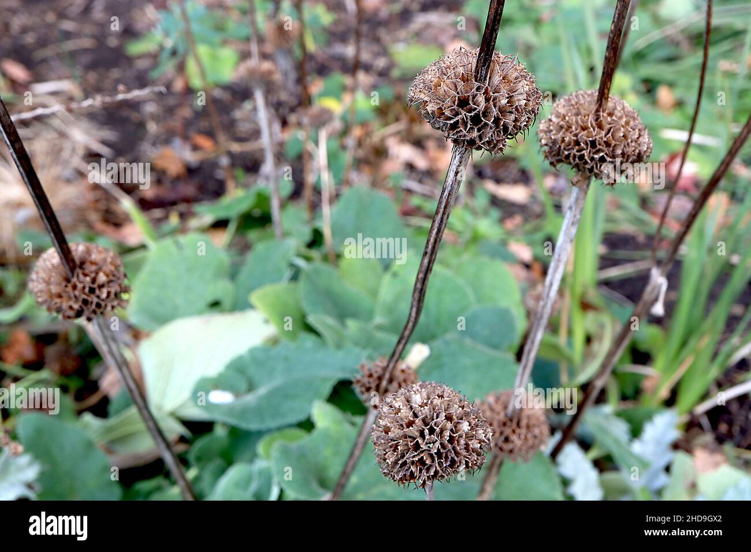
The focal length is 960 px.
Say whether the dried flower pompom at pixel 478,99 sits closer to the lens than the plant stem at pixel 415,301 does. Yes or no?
yes
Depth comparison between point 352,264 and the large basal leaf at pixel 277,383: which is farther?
point 352,264
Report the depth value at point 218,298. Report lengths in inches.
about 25.5 in
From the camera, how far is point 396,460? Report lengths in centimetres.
about 33.7 cm
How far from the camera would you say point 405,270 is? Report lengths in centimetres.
about 59.2 cm
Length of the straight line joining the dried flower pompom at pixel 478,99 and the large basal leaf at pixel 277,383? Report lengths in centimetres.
about 27.7 cm
